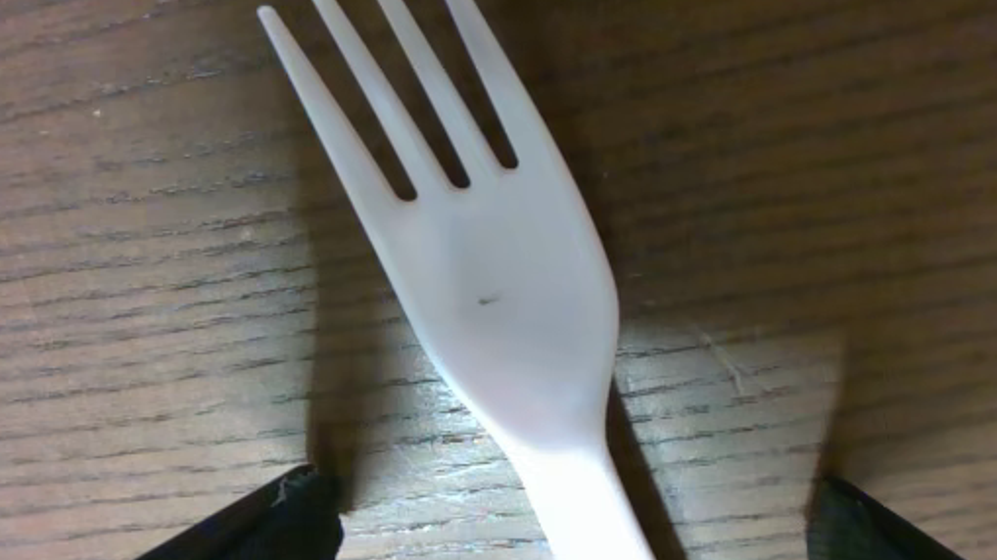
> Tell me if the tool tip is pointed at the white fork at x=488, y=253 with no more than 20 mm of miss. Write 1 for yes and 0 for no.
0
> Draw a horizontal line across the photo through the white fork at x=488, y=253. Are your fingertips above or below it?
below
